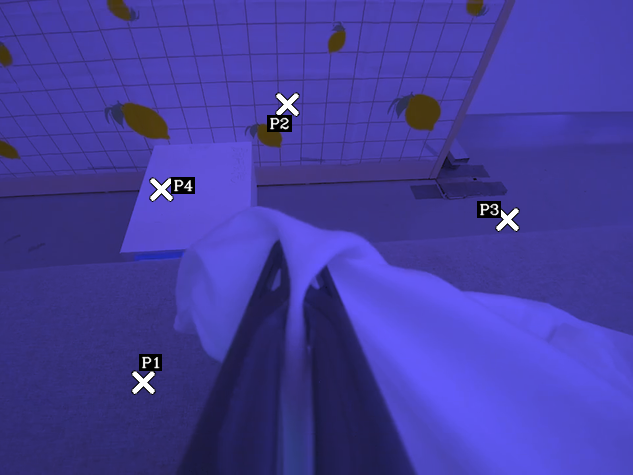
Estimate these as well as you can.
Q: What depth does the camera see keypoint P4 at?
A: Approximately 60.4 cm.
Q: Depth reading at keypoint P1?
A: Approximately 20.1 cm.
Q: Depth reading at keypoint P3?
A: Approximately 82.1 cm.
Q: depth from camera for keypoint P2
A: Approximately 64.3 cm.
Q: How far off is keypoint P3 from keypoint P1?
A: Approximately 85.4 cm.
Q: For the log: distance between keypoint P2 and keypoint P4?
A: Approximately 30.4 cm.
